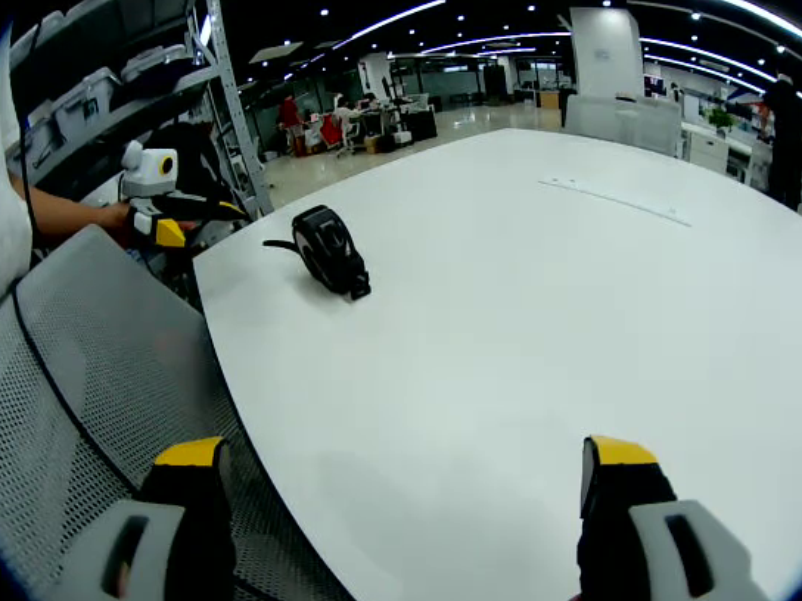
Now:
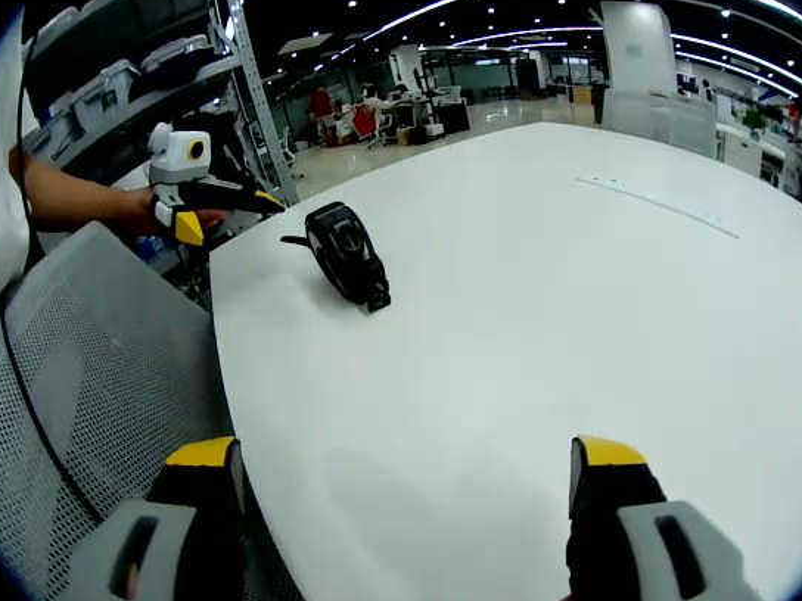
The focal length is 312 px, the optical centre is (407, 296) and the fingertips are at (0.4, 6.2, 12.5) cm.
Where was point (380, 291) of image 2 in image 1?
[362, 282]
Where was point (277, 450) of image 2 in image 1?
[275, 446]
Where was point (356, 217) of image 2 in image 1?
[338, 218]
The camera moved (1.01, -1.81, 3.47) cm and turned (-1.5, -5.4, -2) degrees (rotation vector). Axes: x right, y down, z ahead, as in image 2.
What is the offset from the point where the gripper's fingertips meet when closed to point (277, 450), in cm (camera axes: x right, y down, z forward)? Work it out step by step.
Same point in image 1: (275, 446)
Lens distortion: too large to triangulate
Depth by eye ≈ 18.3 cm
Right of the camera ≈ -9.0 cm
Down from the camera ≈ 10.6 cm
Offset = (right, down, depth) − fingertips = (-9.0, 10.6, 18.3) − (0.4, 6.2, 12.5) = (-9.4, 4.4, 5.8) cm
Would closing now pinch that exact spot? no
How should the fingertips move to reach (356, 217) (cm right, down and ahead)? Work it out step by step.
Same point in image 1: (338, 218)
Lens distortion: too large to triangulate
Depth by eye ≈ 27.8 cm
Right of the camera ≈ -4.8 cm
Down from the camera ≈ -7.3 cm
Offset = (right, down, depth) − fingertips = (-4.8, -7.3, 27.8) − (0.4, 6.2, 12.5) = (-5.2, -13.5, 15.3) cm
Would closing now pinch that exact spot? no
